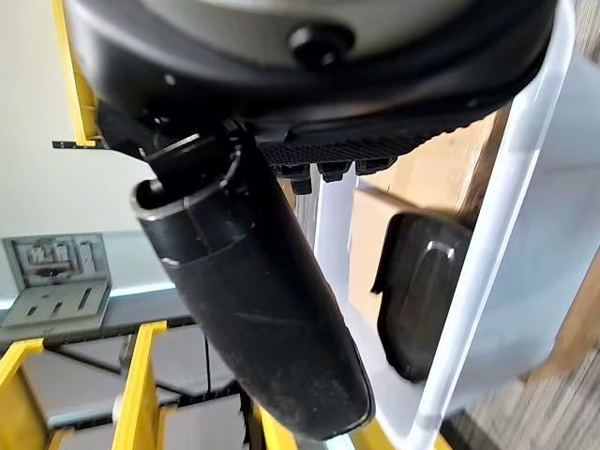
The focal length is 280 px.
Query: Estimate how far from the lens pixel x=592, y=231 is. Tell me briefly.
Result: The camera sees pixel x=592, y=231 at a depth of 35.5 cm.
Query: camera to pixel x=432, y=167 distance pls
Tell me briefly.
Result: The estimated depth of pixel x=432, y=167 from the camera is 43.7 cm.
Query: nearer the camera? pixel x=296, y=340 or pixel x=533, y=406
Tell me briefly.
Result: In the comparison between pixel x=296, y=340 and pixel x=533, y=406, the closer to the camera is pixel x=296, y=340.
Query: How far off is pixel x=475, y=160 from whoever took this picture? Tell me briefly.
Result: From the lens, pixel x=475, y=160 is about 36.7 cm away.
